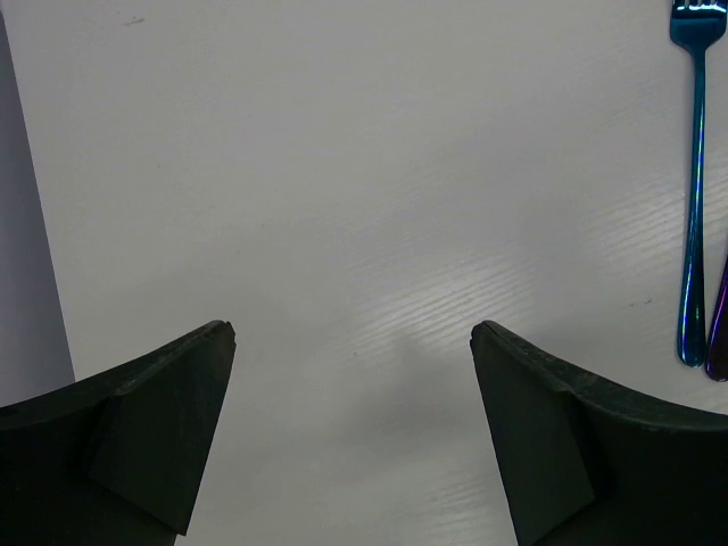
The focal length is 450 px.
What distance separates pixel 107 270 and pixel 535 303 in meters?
0.290

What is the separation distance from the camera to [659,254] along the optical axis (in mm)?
216

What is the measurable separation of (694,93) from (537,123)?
0.074m

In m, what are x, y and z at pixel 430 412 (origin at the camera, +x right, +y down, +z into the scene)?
(0.034, 0.072, 0.241)

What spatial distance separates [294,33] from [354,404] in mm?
243

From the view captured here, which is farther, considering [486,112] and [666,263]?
[486,112]

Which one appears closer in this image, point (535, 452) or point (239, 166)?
point (535, 452)

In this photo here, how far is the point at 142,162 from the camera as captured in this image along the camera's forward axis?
0.322 m

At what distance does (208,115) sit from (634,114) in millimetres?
263

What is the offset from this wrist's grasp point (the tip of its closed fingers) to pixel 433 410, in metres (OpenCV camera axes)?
(0.042, 0.054, 0.091)

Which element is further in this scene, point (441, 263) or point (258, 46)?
point (258, 46)

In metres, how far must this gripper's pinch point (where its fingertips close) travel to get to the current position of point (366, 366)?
0.110

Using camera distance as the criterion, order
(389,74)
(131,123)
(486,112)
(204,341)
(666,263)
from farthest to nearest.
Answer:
(131,123) → (389,74) → (486,112) → (666,263) → (204,341)

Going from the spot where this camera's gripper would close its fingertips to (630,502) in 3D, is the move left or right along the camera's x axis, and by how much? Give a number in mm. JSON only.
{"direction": "right", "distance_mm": 43}

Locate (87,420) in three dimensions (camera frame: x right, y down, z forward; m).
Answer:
(-0.047, 0.024, 0.075)

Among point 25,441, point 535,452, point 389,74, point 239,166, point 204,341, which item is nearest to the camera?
point 25,441

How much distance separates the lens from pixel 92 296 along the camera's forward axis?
0.322 metres

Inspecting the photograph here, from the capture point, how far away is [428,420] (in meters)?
0.241

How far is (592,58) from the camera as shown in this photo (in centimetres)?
23.6

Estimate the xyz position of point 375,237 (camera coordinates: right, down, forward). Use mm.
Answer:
(5, -25, 261)

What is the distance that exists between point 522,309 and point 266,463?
0.174 metres

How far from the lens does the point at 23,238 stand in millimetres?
353

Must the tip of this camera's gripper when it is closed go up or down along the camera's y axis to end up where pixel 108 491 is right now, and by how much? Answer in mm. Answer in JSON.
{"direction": "down", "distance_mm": 23}

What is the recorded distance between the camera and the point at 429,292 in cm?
24.8

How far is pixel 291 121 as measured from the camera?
0.288m

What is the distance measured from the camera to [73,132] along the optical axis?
34.7 cm

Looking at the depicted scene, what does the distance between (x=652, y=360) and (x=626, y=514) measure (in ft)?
0.581
